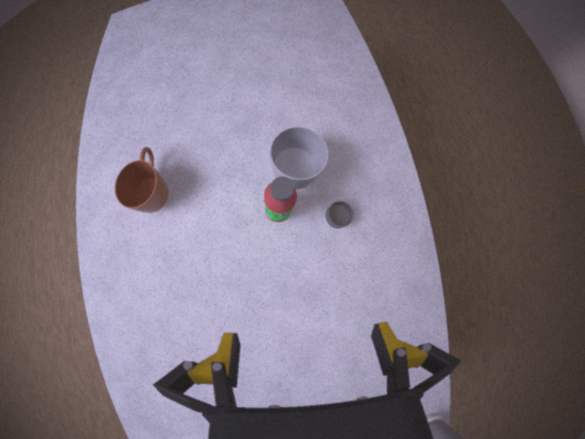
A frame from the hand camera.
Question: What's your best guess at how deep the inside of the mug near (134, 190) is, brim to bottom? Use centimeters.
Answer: 7

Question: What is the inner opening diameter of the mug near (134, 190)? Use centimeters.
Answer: 8

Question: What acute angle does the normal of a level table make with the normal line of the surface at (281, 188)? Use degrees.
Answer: 0

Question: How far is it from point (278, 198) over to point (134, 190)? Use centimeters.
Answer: 30

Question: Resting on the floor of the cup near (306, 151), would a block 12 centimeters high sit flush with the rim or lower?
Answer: nope

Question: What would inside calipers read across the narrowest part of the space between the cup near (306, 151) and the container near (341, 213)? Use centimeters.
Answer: 5

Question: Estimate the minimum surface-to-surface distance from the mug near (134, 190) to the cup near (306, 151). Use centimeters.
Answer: 19

